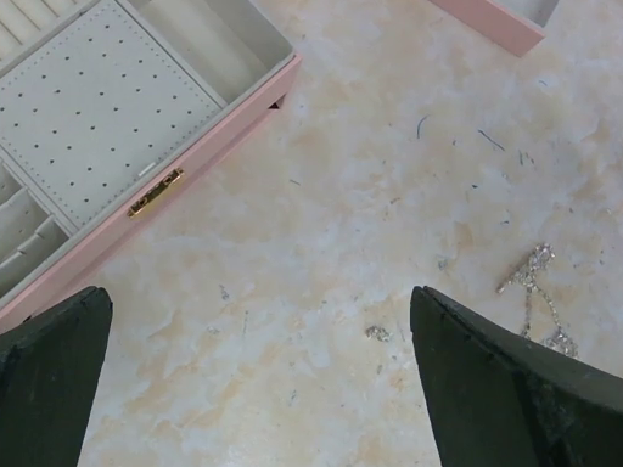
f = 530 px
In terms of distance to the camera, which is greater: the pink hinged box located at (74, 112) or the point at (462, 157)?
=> The point at (462, 157).
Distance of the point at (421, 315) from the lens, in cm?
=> 14.4 centimetres.
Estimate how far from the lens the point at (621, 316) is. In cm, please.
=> 40.3 centimetres.
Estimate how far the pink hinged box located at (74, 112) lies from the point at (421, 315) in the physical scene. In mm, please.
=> 221 millimetres.
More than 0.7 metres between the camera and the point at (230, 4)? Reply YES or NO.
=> NO.
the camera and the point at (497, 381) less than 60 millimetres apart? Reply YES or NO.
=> NO.
